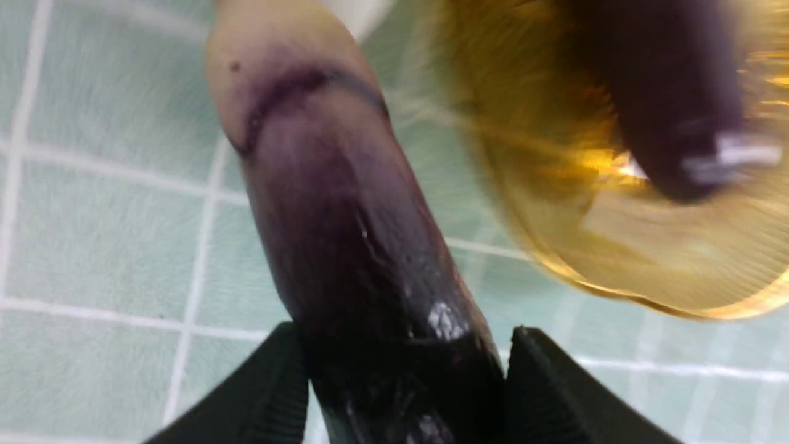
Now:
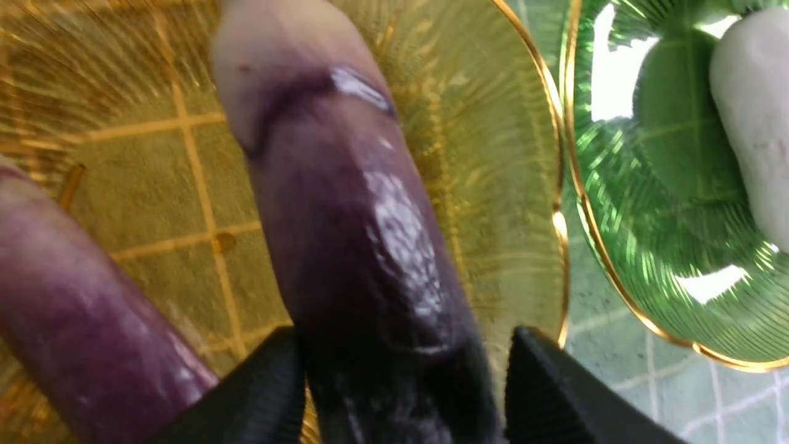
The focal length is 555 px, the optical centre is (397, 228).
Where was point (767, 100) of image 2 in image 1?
out of view
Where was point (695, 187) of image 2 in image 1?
out of view
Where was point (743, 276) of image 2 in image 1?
out of view
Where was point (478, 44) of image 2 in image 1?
out of view
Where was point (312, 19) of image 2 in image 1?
moved
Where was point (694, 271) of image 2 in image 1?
out of view
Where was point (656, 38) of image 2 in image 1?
out of view
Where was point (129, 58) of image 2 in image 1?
out of view
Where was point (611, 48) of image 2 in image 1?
out of view
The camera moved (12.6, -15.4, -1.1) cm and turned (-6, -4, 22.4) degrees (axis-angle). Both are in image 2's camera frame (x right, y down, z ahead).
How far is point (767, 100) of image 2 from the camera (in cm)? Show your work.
Match in image 1: out of view, so can't triangulate
Estimated depth ≈ 25.2 cm
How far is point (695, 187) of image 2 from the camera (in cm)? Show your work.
Match in image 1: out of view, so can't triangulate
Estimated depth ≈ 28.1 cm
